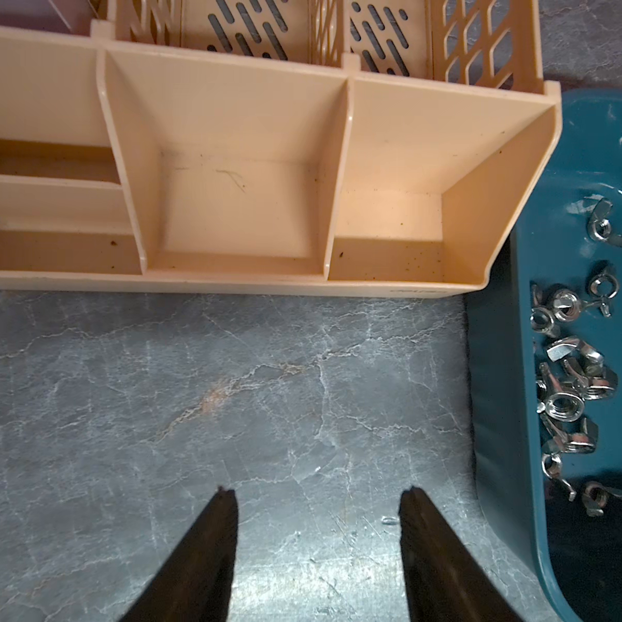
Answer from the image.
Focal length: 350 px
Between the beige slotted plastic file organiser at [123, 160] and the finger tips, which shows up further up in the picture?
the beige slotted plastic file organiser at [123, 160]

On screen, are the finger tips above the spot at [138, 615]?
yes

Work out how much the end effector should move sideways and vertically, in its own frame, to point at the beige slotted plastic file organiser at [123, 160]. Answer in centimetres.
7.0 centimetres to the left, 7.6 centimetres up

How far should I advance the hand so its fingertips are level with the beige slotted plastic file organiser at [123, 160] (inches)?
2.8 inches

